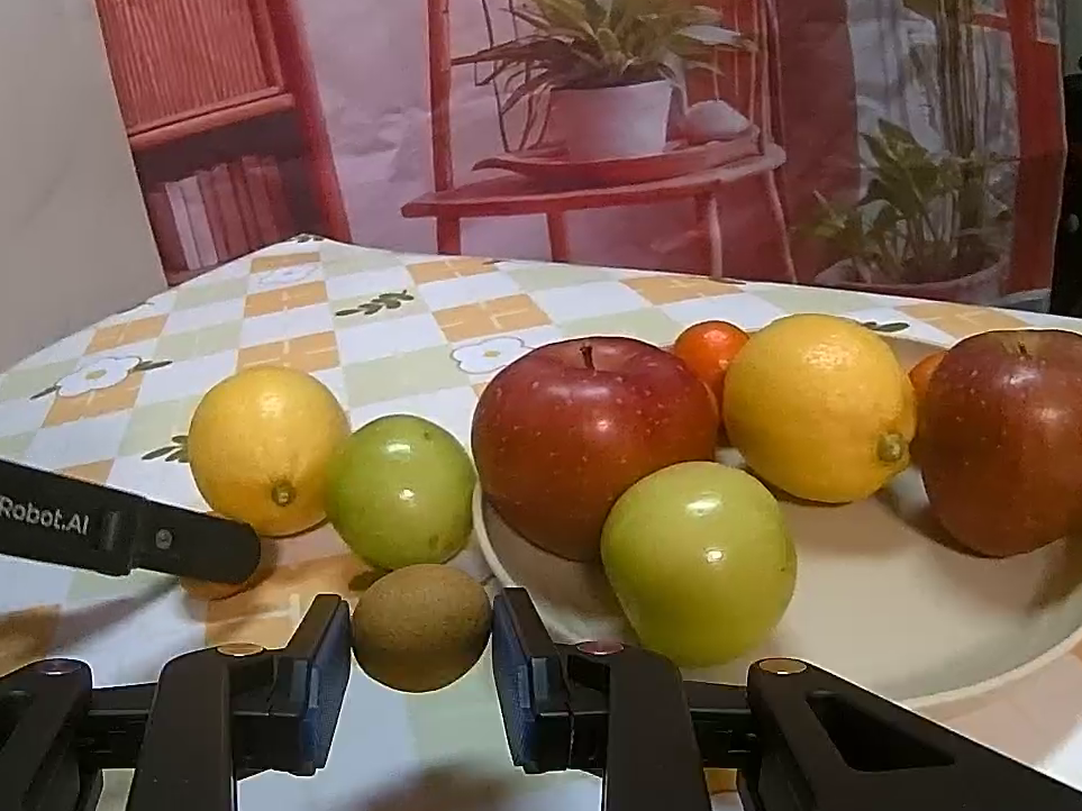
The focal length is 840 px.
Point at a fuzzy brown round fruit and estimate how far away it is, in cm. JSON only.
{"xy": [423, 623], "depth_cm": 13.1}
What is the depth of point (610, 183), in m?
0.906
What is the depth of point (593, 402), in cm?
20.9
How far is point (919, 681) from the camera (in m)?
0.166
